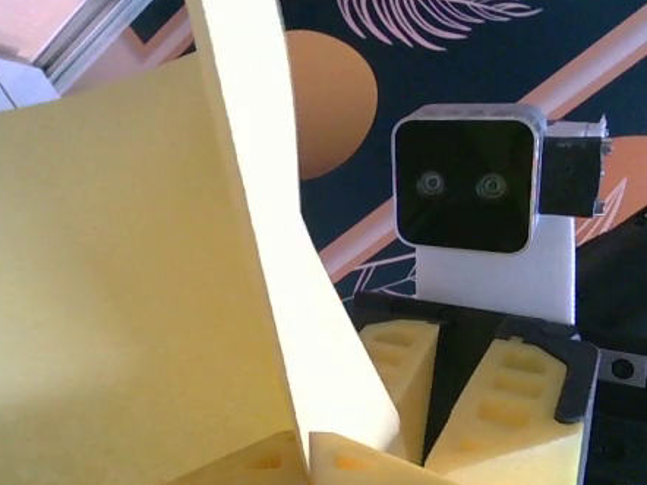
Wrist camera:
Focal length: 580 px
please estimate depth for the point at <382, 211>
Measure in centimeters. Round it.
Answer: about 70 centimeters
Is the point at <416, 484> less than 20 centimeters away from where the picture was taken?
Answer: yes
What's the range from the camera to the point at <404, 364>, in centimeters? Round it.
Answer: about 15 centimeters
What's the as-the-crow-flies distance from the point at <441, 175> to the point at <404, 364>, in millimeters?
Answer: about 62 millimeters
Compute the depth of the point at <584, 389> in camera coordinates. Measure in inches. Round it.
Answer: about 5 inches
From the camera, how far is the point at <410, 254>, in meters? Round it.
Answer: about 0.69 meters
